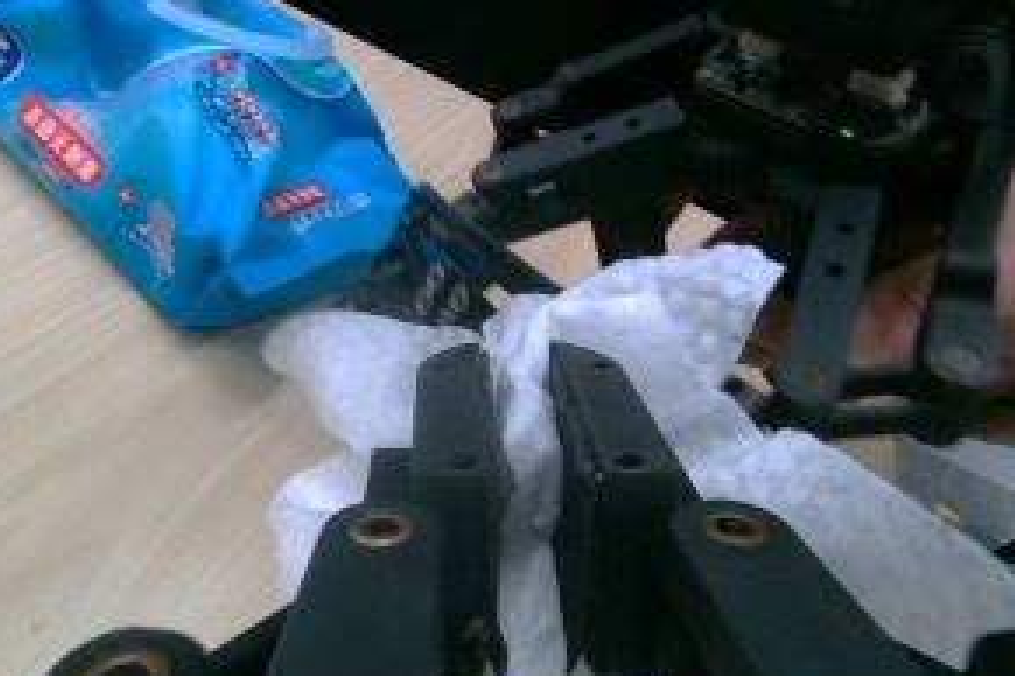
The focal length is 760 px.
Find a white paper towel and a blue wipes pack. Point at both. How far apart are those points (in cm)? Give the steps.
White paper towel: pixel (659, 313), depth ~ 11.8 cm
Blue wipes pack: pixel (169, 99), depth ~ 25.6 cm
Offset across the image ~ 15.0 cm
Depth offset = 25.6 - 11.8 = 13.8 cm
Distance = sqrt(offset across the image**2 + depth offset**2) = sqrt(15.0**2 + 13.8**2) = 20.4 cm
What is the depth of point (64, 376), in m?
0.24
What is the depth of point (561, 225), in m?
0.18
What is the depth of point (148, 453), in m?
0.23
